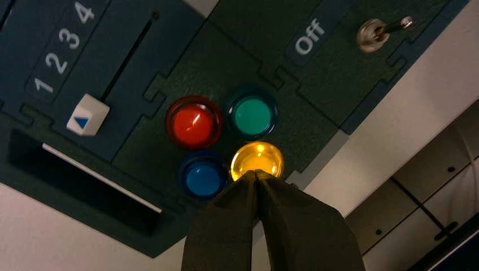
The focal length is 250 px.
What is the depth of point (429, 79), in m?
0.235
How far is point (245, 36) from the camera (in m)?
0.134
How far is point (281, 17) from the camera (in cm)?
13.3
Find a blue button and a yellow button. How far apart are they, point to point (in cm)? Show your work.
Blue button: pixel (202, 178), depth: about 14.3 cm
Yellow button: pixel (256, 161), depth: about 14.8 cm
Gap in the image plane: about 3.3 cm
Depth gap = 14.8 - 14.3 = 0.5 cm
Distance = sqrt(gap in the image plane^2 + depth gap^2) = sqrt(3.3^2 + 0.5^2) = 3.3 cm
